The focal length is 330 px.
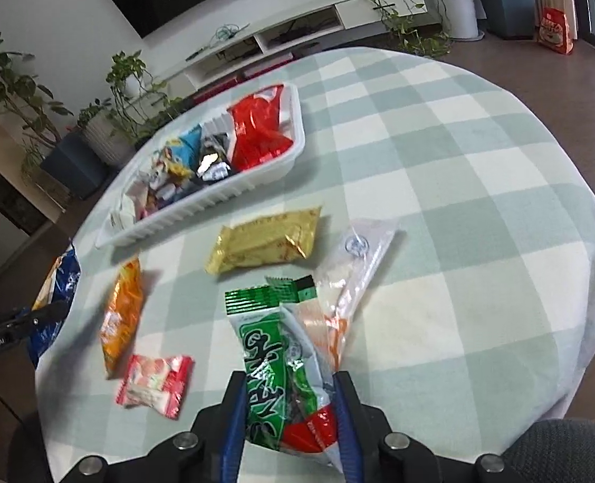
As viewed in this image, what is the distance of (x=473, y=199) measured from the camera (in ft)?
0.657

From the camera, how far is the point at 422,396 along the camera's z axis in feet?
0.445

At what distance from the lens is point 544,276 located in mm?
146

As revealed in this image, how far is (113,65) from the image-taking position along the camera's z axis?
5.556 feet

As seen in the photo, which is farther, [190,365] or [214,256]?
[214,256]

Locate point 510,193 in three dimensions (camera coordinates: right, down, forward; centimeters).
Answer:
(14.9, -4.1, 19.1)

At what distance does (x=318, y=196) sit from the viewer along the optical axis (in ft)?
0.862

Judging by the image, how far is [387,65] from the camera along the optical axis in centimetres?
39.4

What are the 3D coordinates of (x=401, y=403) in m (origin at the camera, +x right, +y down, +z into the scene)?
(0.052, 0.077, 0.137)

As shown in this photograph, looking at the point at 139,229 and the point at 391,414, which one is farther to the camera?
the point at 139,229

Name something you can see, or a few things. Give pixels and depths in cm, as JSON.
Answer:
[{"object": "green seaweed packet", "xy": [283, 371], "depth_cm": 9.9}]

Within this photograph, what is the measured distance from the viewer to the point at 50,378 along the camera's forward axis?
10.71 inches

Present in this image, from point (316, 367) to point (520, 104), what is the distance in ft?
1.069

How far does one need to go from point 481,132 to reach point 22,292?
2894 millimetres

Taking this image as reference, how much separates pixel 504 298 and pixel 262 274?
0.160 m

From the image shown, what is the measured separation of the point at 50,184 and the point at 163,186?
285.2cm

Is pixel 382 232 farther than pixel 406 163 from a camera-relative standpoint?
No

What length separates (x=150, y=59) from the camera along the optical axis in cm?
183.4
